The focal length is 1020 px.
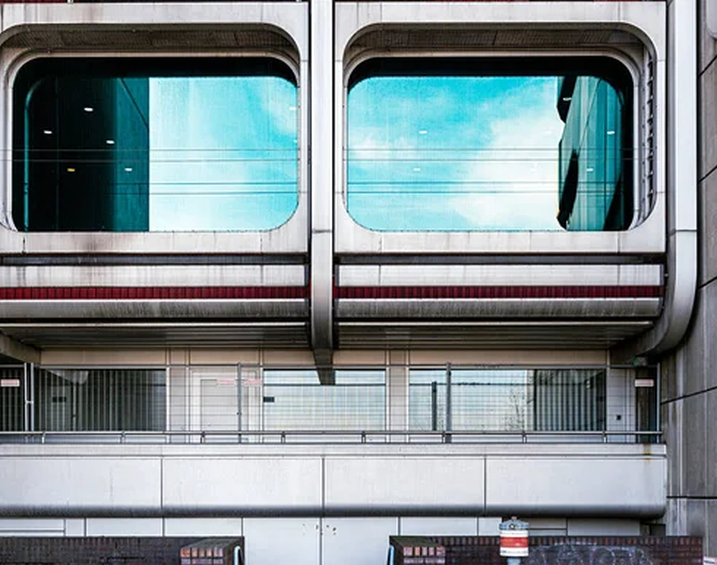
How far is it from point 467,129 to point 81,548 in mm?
9014

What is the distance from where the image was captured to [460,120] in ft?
56.7

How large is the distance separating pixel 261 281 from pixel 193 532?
4.55 metres

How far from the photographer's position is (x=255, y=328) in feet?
55.8

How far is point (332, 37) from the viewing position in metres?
15.9

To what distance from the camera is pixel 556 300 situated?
16.3 meters

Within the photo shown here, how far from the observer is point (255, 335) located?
58.4 ft

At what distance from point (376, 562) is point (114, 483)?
460 cm

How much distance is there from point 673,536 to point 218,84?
10.3m

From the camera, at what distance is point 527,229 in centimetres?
1673

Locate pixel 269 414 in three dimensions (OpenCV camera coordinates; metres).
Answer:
(-1.62, 2.42, 18.64)

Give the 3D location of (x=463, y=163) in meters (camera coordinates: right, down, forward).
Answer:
(1.75, -1.99, 17.08)

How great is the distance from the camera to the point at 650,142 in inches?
650

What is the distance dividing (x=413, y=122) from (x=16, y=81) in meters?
6.76

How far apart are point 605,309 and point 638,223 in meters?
1.49

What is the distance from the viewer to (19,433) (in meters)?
17.4

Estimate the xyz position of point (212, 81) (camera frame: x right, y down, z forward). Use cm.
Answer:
(-247, -342, 1735)

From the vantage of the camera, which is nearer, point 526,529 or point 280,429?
point 526,529

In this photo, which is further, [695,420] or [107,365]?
[107,365]

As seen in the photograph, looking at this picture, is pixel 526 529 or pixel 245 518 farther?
pixel 245 518

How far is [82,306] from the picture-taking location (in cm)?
1632
